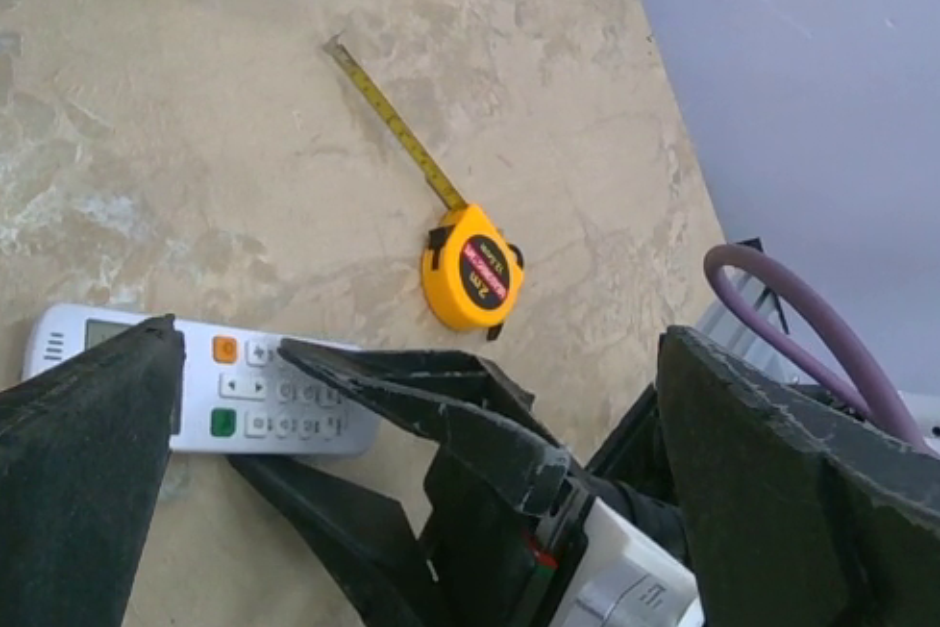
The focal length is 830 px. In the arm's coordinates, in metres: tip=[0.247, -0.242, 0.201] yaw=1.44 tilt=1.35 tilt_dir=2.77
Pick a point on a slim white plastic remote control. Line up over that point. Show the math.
Slim white plastic remote control: pixel (256, 408)
Where the gripper would land: (9, 431)
Offset right in the image ≈ 0.078 m
Offset up in the image ≈ 0.015 m
Image right, in the arm's axes = (cos(yaw), sin(yaw)) = (cos(1.44), sin(1.44)) = (0.130, 0.991)
Image up, in the arm's axes = (-sin(yaw), cos(yaw)) = (-0.991, 0.130)
Move = offset right × image right + offset up × image up = 0.078 × (0.130, 0.991) + 0.015 × (-0.991, 0.130) = (-0.005, 0.079) m
New position = tip + move = (0.247, -0.242) + (-0.005, 0.079) = (0.242, -0.163) m
Distance to move = √((-0.005)² + 0.079²) = 0.079 m
Lined up before moving (within 0.02 m)? 0.079 ≥ 0.02, so no
